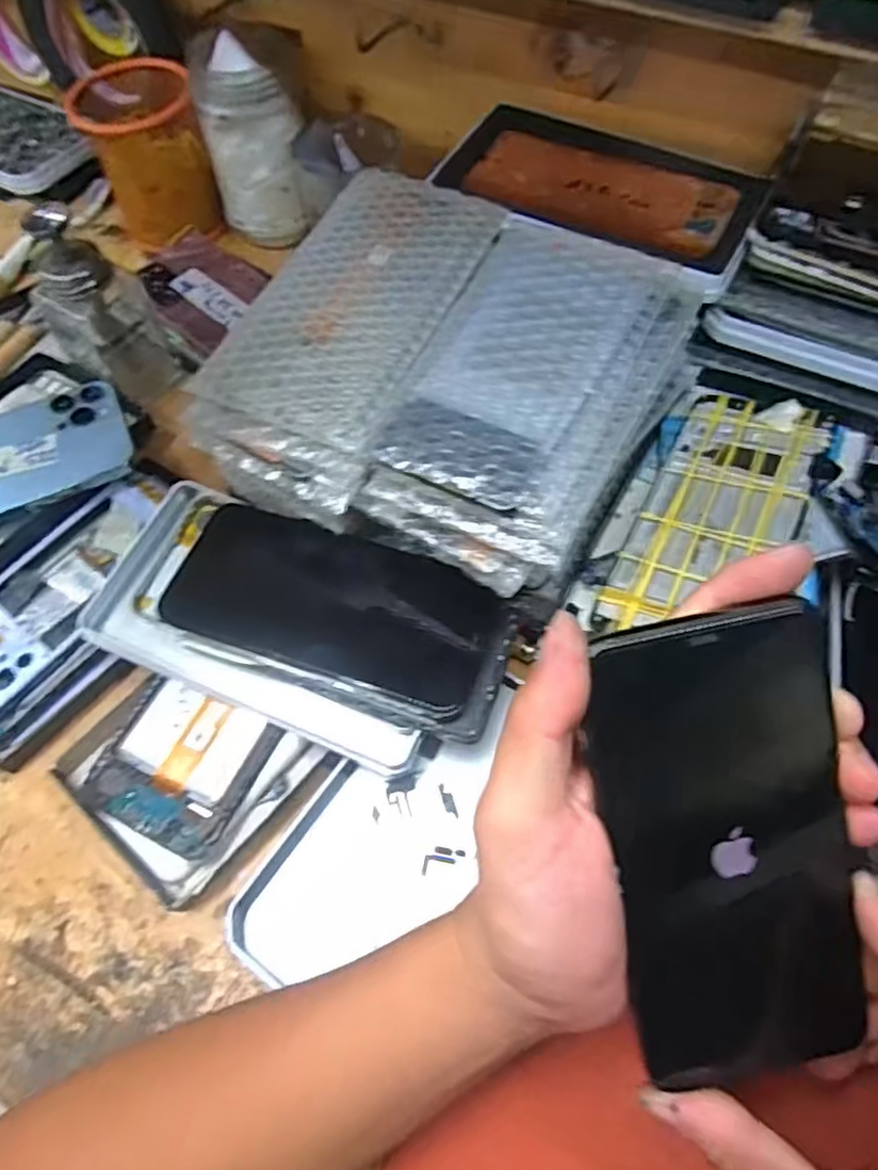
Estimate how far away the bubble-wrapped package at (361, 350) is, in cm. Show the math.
Endpoints: (412, 180), (246, 500)
Actual size ≈ 17.7 cm
Size in the image = √((412 - 246)² + (500 - 180)²) = 360 px
Focal length ≈ 710 px
Depth = focal length × actual size / size in the image = 710 × 17.7 / 360 = 34.9 cm
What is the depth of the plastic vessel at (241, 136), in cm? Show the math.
Endpoints: (240, 24), (270, 248)
Actual size ≈ 16.5 cm
Size in the image = √((270 - 240)² + (248 - 24)²) = 226 px
Depth = focal length × actual size / size in the image = 710 × 16.5 / 226 = 51.8 cm
